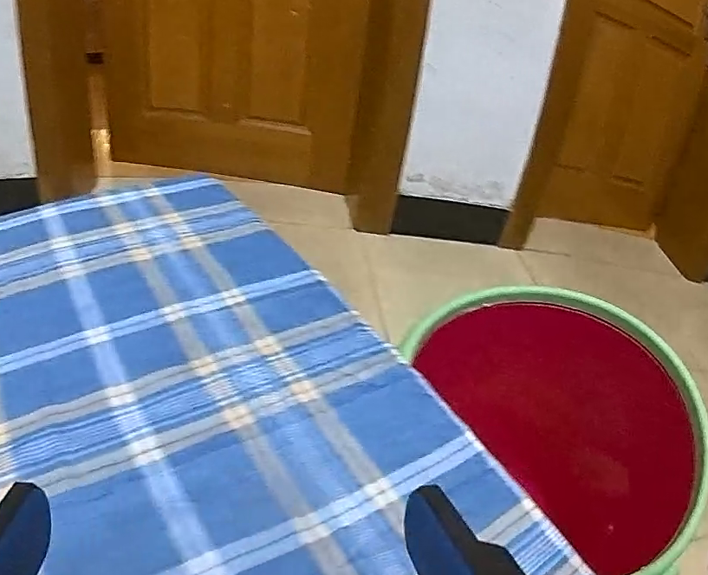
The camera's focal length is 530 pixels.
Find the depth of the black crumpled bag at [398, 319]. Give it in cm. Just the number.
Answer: No black crumpled bag visible.
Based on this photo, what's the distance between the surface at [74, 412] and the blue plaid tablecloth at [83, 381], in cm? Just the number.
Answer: 2.1
